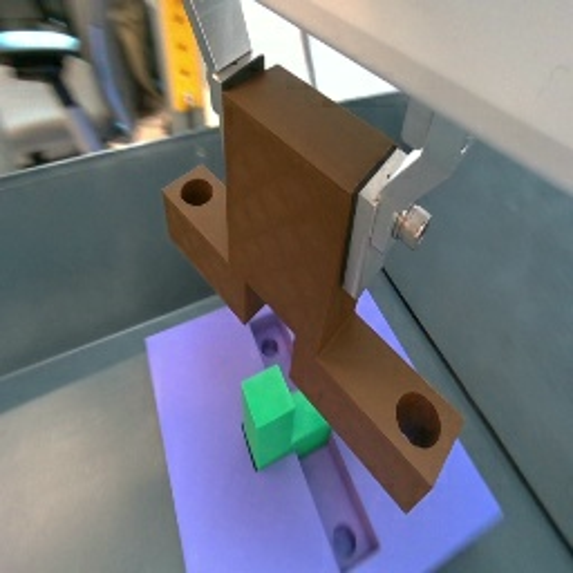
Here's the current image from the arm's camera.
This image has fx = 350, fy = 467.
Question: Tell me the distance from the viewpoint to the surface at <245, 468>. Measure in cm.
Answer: 28 centimeters.

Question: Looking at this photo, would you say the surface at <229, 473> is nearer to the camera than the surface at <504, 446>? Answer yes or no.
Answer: Yes.

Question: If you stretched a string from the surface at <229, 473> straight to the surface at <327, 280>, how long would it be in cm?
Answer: 19 centimeters.

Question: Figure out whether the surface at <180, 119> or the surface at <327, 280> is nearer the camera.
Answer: The surface at <327, 280>.

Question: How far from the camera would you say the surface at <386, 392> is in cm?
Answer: 15 centimeters.

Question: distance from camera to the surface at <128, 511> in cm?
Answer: 30 centimeters.

